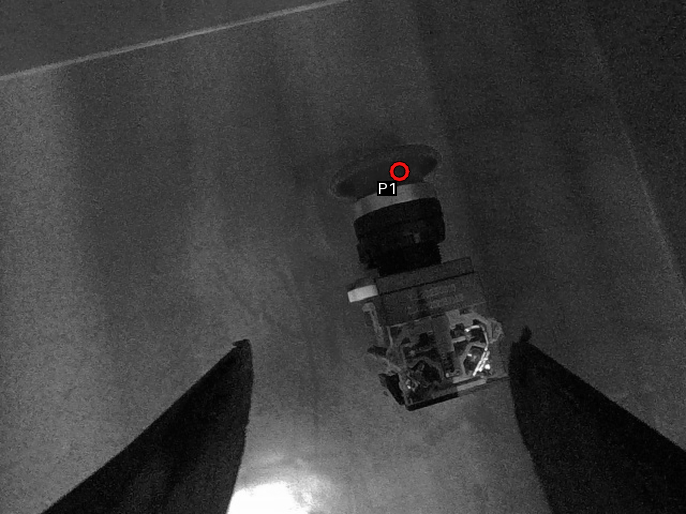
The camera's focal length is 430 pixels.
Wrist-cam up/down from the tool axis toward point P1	up
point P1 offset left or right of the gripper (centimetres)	right 1.1
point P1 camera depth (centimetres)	14.6
